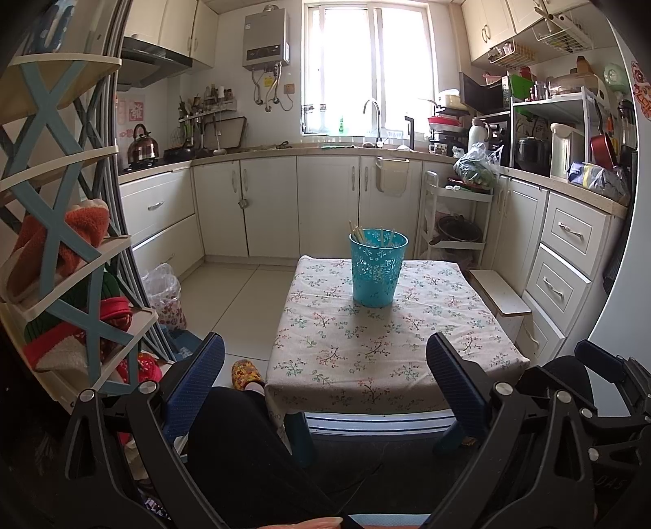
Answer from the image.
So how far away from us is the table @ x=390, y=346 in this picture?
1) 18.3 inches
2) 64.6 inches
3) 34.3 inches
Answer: 1
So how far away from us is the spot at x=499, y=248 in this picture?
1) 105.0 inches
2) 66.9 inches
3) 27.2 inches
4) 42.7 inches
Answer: 4
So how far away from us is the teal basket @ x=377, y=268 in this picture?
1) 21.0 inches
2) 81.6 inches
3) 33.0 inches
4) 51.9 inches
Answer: 1
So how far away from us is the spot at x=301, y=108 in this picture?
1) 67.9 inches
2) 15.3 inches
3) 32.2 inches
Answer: 1
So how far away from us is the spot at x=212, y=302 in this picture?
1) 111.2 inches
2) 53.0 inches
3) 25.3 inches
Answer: 2
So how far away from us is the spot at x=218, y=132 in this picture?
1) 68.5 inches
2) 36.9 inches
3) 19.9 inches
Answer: 1
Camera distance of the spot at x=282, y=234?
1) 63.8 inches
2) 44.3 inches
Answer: 1
